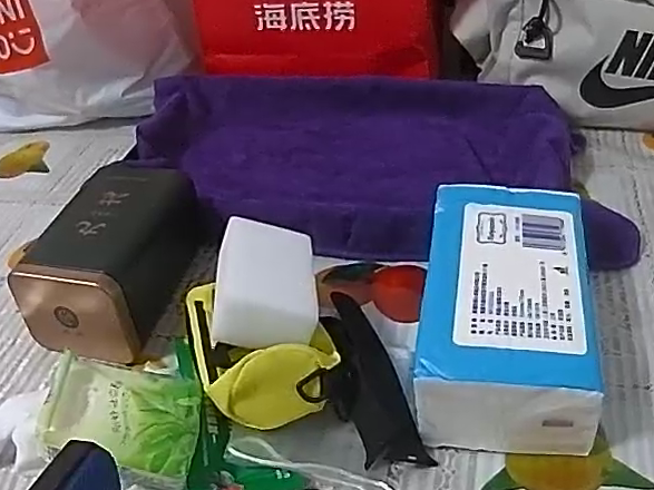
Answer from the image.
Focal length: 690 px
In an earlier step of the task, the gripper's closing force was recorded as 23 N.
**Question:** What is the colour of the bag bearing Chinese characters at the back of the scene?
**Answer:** Bright red

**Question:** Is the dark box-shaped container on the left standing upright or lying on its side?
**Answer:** The container is lying on its side.

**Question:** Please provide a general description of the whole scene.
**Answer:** Assorted household items, including a dark box-shaped container, a white block, a blue and white package and a green packet, are gathered on a surface with a fruit pattern. A purple cloth lies behind them, and several bags stand along the back.

**Question:** 60 millimeters wide hole, the tissue pack at (506, 313) pass or not
(yes/no)
**Answer:** no

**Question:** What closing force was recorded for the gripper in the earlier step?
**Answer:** The recorded closing force was 23 N.

**Question:** depth of the tissue pack at (506, 313)
**Answer:** 334 millimeters

